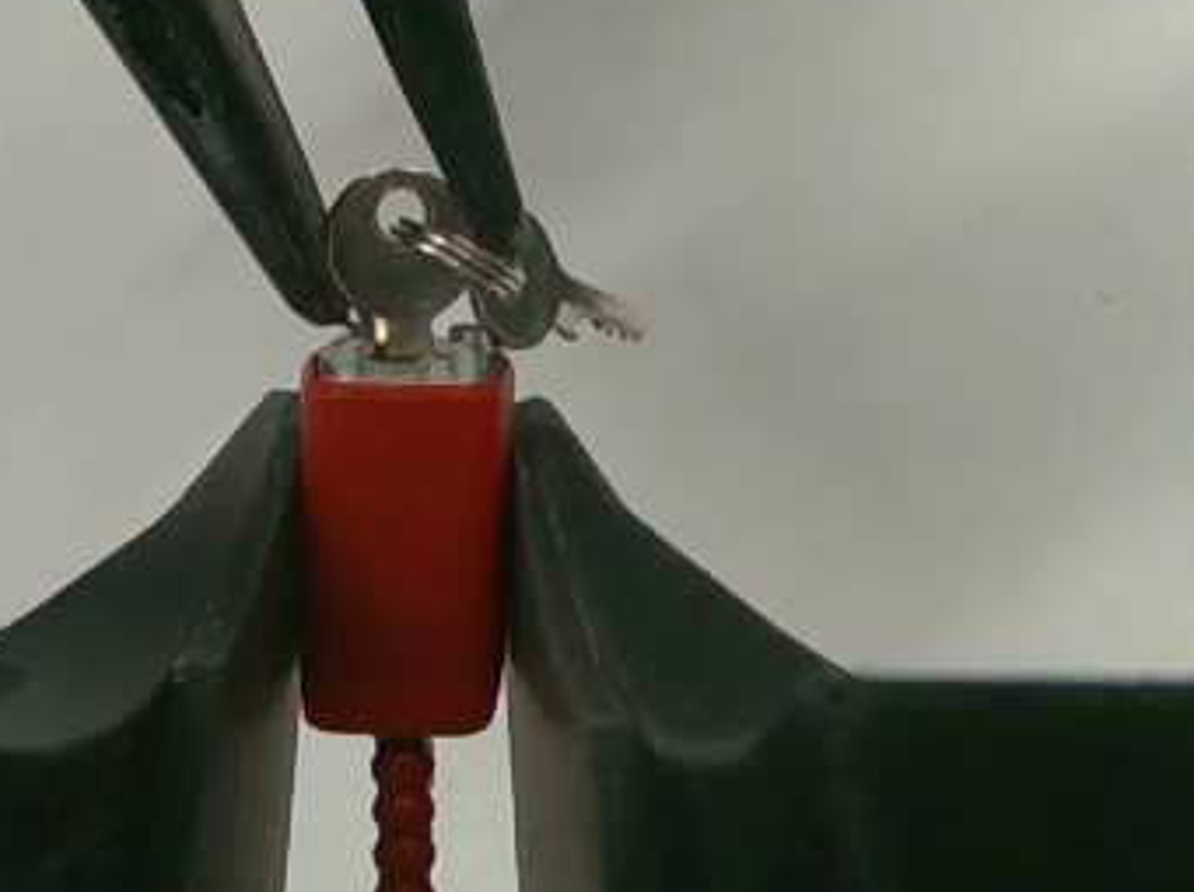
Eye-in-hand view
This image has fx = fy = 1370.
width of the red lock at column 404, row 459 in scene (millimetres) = 16
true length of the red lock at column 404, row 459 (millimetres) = 30
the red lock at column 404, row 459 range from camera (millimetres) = 113
